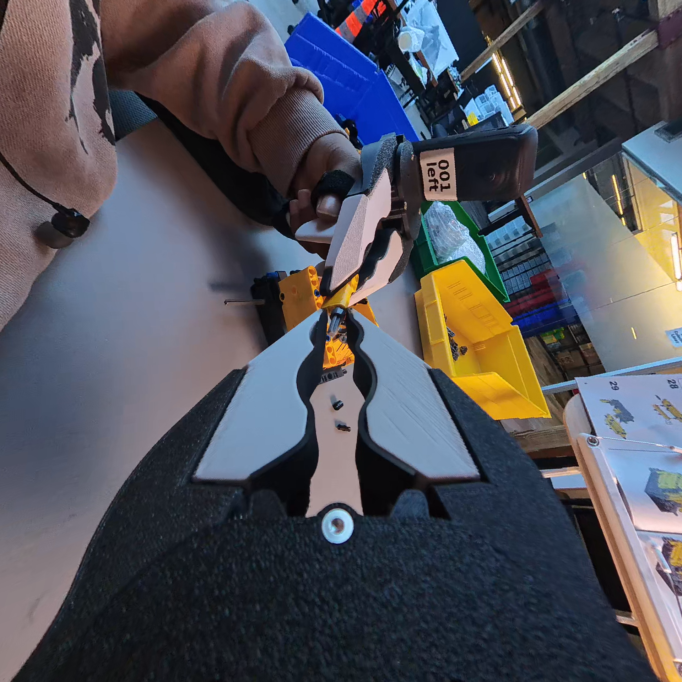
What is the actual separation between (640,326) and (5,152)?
4.870 meters

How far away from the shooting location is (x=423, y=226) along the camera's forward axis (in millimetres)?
572

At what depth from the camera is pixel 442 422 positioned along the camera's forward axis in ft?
0.252

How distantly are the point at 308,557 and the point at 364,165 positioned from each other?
0.641ft

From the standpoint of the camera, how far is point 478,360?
0.674 meters

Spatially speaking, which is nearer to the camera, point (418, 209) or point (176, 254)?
point (176, 254)

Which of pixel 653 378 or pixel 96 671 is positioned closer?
pixel 96 671

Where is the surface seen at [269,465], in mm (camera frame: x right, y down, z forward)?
(-16, 29, 65)

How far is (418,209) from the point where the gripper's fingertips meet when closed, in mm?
153

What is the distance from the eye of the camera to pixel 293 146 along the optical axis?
0.240 meters

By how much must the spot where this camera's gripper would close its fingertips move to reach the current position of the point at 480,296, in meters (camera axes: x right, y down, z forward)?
(0.273, -0.072, 0.405)

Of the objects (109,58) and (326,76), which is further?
(326,76)

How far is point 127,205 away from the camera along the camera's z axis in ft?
0.683

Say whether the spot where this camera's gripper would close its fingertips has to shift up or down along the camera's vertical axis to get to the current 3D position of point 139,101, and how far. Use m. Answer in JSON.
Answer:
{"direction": "up", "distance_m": 0.196}

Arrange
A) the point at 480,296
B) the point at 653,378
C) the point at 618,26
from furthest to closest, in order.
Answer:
the point at 618,26 > the point at 480,296 > the point at 653,378

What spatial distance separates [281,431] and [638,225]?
595.5cm

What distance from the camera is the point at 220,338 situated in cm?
22.3

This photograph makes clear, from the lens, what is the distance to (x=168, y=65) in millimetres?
217

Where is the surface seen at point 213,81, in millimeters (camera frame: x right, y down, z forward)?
(-100, -204, 225)

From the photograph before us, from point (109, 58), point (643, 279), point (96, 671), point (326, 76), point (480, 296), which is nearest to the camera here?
point (96, 671)

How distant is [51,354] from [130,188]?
0.137 meters

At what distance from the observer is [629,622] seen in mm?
282

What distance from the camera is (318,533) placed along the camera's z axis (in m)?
0.050

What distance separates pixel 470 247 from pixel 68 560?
0.751 meters

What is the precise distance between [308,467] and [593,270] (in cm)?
545.4

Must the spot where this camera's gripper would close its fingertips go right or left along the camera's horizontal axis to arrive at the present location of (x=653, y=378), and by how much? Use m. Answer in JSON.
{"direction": "right", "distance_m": 0.408}

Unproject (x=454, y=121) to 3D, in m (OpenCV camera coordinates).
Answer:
(1.395, -2.709, 3.528)
